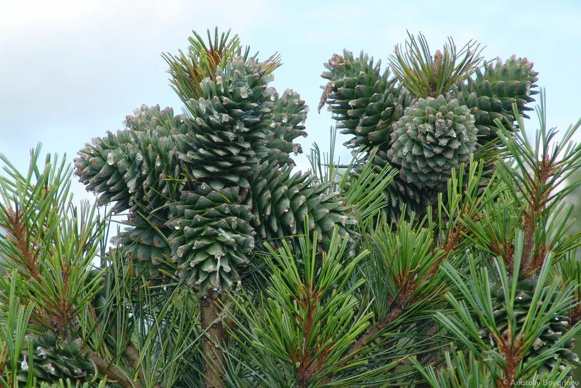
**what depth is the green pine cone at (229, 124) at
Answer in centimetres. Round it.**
roughly 77 cm

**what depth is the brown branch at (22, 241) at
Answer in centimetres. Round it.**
roughly 73 cm

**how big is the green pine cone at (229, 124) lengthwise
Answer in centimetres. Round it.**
roughly 12 cm

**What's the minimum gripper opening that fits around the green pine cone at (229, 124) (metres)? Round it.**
roughly 0.08 m

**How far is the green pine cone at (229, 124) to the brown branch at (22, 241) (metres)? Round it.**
roughly 0.22 m

